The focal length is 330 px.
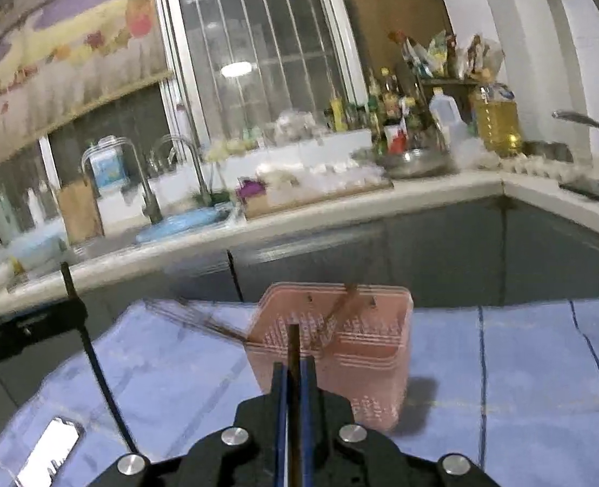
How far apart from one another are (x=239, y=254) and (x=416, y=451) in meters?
0.607

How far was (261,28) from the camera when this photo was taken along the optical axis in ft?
4.279

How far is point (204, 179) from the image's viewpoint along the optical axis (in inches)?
48.08

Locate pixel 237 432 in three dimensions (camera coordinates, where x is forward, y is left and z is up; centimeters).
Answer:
(7.5, 1.6, -4.9)

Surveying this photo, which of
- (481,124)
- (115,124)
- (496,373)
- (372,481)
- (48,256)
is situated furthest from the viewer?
(115,124)

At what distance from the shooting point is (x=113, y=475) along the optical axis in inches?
2.14

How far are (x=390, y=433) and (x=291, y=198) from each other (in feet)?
2.217

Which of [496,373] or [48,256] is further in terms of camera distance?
[48,256]

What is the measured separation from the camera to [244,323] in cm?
54.9

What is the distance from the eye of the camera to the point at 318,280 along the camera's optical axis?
0.813 m

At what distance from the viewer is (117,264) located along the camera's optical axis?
75.7 cm

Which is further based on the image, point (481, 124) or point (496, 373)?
point (481, 124)

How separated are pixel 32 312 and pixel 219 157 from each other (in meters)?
1.164

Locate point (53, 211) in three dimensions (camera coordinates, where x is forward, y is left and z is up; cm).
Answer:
(124.0, 114.4, 19.4)

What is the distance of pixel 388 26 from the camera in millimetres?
1180

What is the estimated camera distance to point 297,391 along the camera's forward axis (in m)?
0.108

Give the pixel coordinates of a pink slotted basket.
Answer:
(366, 353)

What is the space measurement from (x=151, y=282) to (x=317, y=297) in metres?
0.570

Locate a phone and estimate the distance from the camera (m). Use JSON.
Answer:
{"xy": [47, 455], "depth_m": 0.293}
